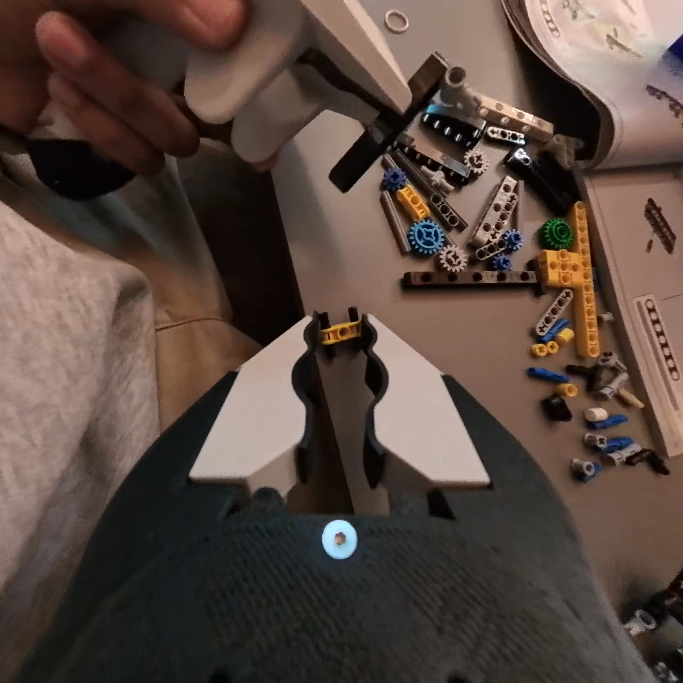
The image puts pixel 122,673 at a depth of 3.7 cm.
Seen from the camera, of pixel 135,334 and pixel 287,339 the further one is pixel 135,334.
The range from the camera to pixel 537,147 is 20.1 cm.
